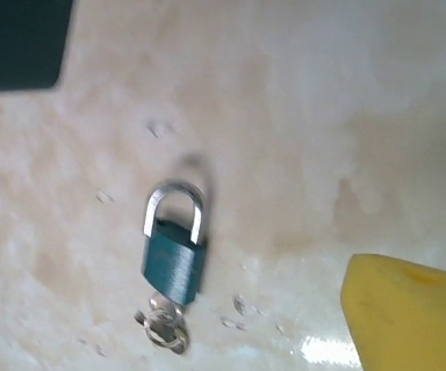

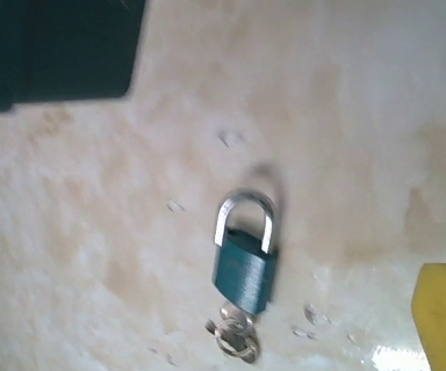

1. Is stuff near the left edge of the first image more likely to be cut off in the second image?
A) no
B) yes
A)
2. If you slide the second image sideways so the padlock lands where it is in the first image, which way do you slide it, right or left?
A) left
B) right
A)
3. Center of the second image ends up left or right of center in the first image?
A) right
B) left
B)
